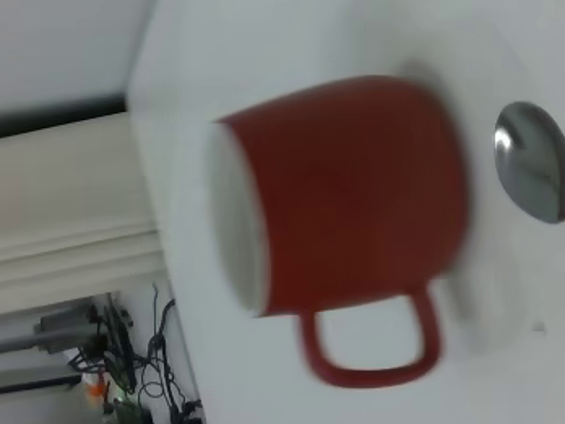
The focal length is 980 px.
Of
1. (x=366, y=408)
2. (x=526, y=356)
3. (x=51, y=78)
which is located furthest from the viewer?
(x=51, y=78)

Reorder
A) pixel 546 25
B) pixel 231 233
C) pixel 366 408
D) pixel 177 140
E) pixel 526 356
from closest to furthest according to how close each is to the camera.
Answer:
1. pixel 546 25
2. pixel 526 356
3. pixel 231 233
4. pixel 366 408
5. pixel 177 140

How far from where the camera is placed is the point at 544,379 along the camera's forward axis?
0.365 meters

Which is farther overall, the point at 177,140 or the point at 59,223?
the point at 59,223

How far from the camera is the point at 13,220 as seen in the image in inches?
39.25

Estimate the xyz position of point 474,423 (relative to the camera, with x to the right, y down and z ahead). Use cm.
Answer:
(8.3, 9.2, 42.6)

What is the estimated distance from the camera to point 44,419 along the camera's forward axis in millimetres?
3270

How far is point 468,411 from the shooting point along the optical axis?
429mm

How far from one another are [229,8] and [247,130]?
290 mm

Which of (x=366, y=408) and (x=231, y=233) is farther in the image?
(x=366, y=408)

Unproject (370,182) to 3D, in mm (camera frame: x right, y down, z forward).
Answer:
(33, -11, 365)

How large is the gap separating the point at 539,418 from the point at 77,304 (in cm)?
210.7

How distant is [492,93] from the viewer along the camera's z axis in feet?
1.179

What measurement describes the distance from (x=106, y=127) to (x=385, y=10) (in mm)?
657

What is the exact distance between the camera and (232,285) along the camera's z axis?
412mm

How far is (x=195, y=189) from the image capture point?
0.828m

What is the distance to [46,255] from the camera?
1.021m

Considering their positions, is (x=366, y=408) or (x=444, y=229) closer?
(x=444, y=229)

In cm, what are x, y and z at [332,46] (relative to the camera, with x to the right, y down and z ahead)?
(2.5, -8.3, 49.2)

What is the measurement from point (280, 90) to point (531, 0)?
264mm

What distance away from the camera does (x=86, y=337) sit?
7.729 feet

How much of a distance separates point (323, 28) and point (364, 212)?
0.164 m

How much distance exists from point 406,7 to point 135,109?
2.044 ft
